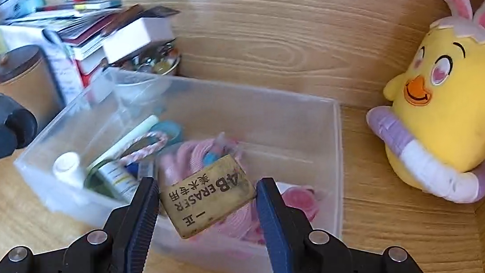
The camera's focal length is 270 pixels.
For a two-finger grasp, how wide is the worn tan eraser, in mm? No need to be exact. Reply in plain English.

The worn tan eraser: about 24 millimetres.

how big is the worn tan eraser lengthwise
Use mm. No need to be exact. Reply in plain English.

40 millimetres end to end.

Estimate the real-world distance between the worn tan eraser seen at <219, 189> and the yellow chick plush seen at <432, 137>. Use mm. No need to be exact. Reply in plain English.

I get 193 millimetres.

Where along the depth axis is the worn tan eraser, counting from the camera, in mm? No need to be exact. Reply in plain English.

120 millimetres from the camera.

